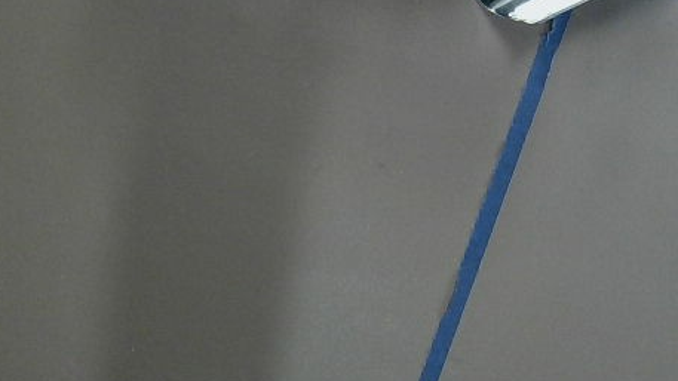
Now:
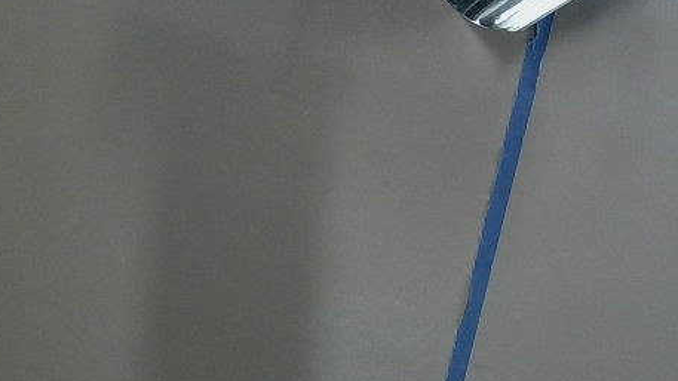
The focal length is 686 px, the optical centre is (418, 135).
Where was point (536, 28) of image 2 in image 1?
[552, 23]
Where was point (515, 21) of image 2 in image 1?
[532, 13]
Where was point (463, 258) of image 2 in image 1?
[453, 250]
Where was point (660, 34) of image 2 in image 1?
[677, 42]
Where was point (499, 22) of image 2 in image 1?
[515, 13]
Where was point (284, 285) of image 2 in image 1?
[266, 260]
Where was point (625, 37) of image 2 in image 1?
[641, 41]
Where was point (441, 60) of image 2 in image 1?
[451, 45]
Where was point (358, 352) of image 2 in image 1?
[336, 334]
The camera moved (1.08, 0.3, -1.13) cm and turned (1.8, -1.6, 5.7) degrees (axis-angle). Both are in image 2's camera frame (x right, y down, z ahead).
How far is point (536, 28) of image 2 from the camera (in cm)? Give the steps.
Match in image 1: (552, 23)
Lens distortion: small
With the camera's turn undone = (552, 23) rotated by (-1.8, 1.6, -5.7) degrees = (561, 31)
Parallax in x = 561 − 536 = 25 px
Pixels from centre = 561 − 418 = 143 px
Depth = (focal length × move right − pixels from centre × move ahead) ÷ parallax = (686 × 1.08 − 143 × (-1.13)) ÷ 25 = (740.88 − (-161.59)) ÷ 25 = 902.47 ÷ 25 = 36.1 cm
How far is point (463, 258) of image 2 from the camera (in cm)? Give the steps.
Match in image 1: (453, 250)
Lens distortion: small
With the camera's turn undone = (453, 250) rotated by (-1.8, 1.6, -5.7) degrees = (485, 267)
Parallax in x = 485 − 463 = 22 px
Pixels from centre = 485 − 418 = 67 px
Depth = (focal length × move right − pixels from centre × move ahead) ÷ parallax = (686 × 1.08 − 67 × (-1.13)) ÷ 22 = (740.88 − (-75.71)) ÷ 22 = 816.59 ÷ 22 = 37.1 cm
